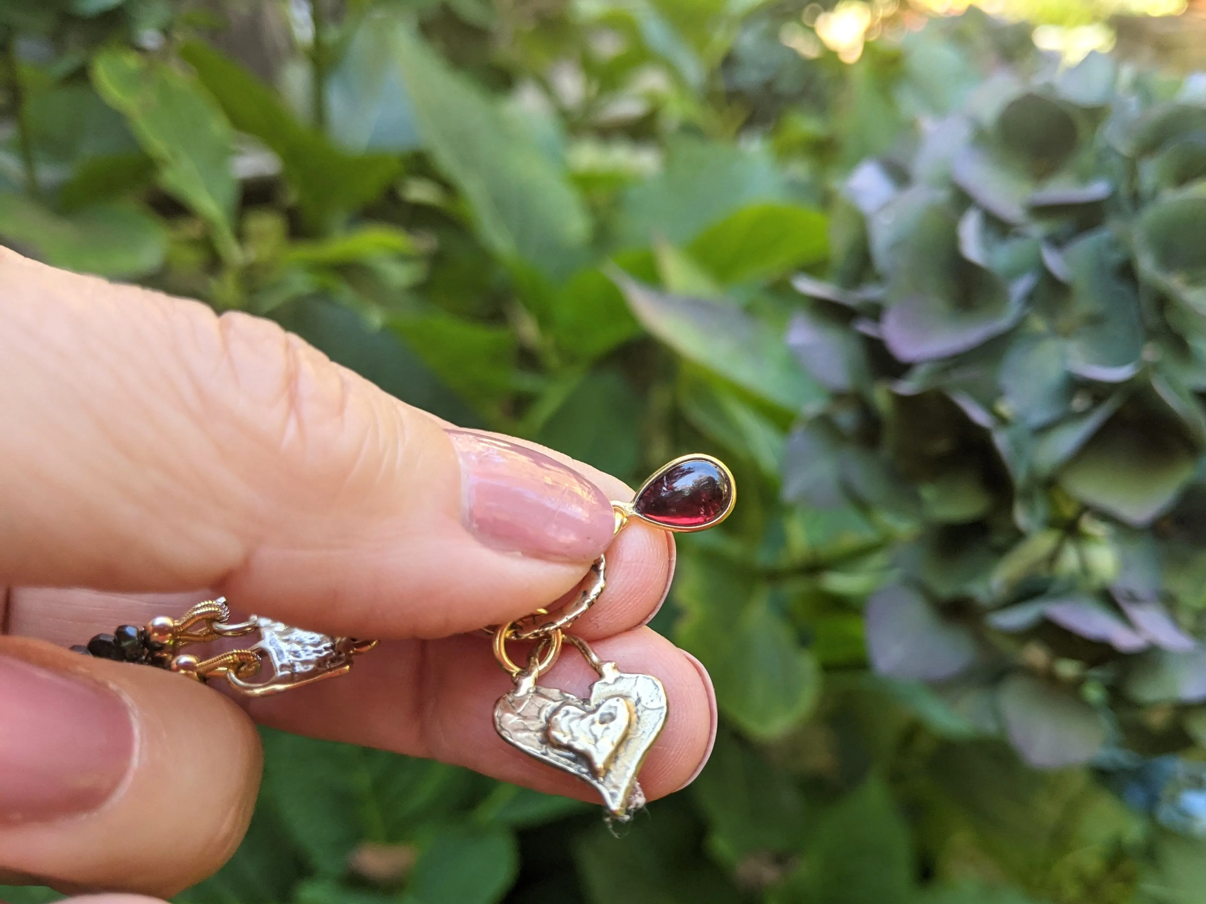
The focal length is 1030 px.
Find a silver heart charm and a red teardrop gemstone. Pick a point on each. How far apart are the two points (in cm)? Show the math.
Silver heart charm: at (589, 729), depth ≈ 9.6 cm
Red teardrop gemstone: at (685, 495), depth ≈ 9.9 cm
Difference across the image ≈ 2.4 cm
Depth difference = 9.9 − 9.6 = 0.3 cm
Total distance = √(difference across the image² + depth difference²) = √(2.4² + 0.3²) = 2.4 cm
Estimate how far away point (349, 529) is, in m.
0.088
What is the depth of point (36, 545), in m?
0.079
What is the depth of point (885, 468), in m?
0.138
